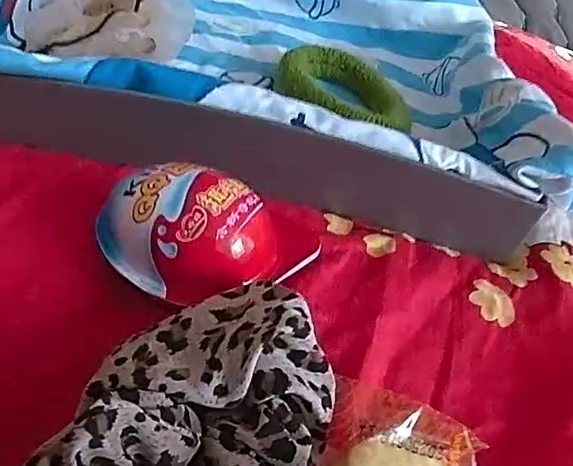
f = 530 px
In this picture, how far from the camera is pixel (381, 304)?
It's 18.9 cm away.
Does pixel (364, 413) lie beyond 23 cm of the camera? Reply YES or NO.
NO
Pixel (424, 328) is further than pixel (379, 424) by how much?
Pixel (424, 328) is 5.5 cm farther back.
Say the depth of pixel (212, 426).
12.3 cm from the camera.
